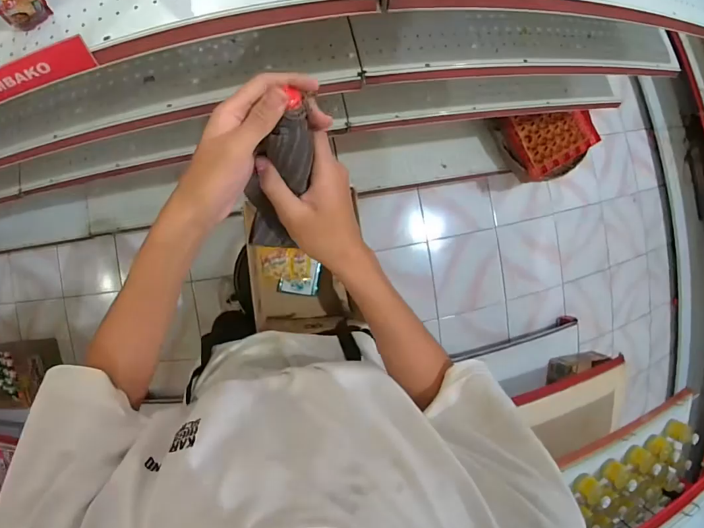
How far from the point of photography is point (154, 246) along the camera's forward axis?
0.986 ft

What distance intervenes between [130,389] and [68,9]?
476mm

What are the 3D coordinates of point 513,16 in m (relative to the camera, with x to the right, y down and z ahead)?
(0.349, -0.469, 0.654)

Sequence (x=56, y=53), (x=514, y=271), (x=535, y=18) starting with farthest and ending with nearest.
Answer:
(x=514, y=271) > (x=535, y=18) > (x=56, y=53)

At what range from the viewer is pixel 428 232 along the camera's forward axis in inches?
59.09

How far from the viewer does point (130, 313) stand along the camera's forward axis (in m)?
0.326

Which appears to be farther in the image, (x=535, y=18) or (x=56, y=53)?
(x=535, y=18)

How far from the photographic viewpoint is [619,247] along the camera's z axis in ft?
5.393

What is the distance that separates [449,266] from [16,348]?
168.6cm

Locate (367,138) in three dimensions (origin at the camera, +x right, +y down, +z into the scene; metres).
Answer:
(0.055, -0.388, 1.223)

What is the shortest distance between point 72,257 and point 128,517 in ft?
4.938

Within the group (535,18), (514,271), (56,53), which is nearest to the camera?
(56,53)

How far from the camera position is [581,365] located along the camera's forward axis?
1493 mm

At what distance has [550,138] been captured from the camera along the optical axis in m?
1.220

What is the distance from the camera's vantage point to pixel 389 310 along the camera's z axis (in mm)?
392

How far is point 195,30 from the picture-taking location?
1.232ft

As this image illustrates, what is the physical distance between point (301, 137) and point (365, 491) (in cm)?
26.4

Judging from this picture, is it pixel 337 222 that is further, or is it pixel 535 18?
pixel 535 18

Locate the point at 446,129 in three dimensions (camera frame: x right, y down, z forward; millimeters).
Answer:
(333, -444, 1302)

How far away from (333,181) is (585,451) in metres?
0.867

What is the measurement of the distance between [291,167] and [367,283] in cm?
12.9

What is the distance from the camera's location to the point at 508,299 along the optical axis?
156.7 cm
